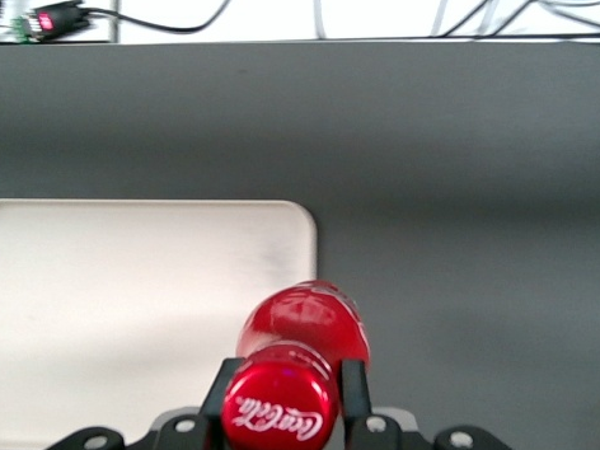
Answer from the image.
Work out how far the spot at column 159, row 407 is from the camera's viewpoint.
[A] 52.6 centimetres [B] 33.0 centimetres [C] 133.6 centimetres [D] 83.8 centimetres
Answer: A
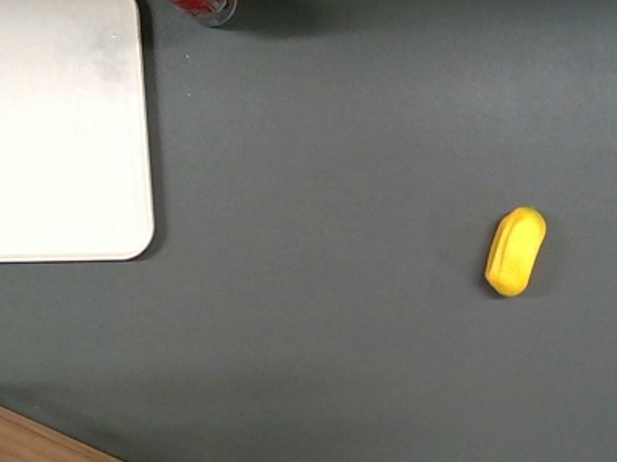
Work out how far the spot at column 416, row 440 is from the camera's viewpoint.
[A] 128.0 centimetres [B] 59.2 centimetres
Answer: B
